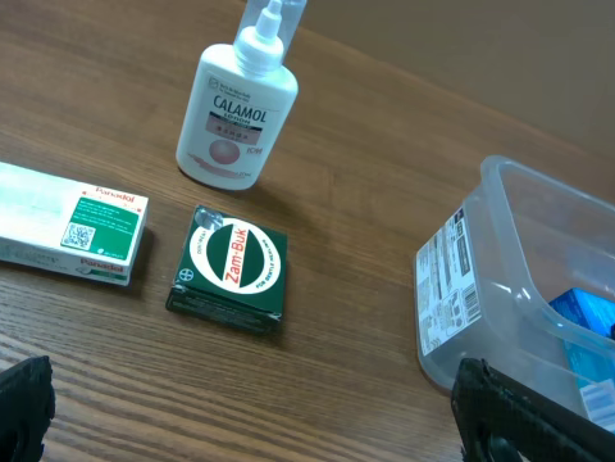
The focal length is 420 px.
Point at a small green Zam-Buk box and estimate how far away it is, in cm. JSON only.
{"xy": [231, 276], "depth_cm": 23.1}
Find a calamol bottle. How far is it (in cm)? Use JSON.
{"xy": [245, 87], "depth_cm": 24.3}
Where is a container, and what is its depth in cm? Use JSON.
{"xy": [534, 241], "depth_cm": 30.8}
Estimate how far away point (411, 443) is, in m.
0.234
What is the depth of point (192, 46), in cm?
42.8
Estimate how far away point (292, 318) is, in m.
0.260
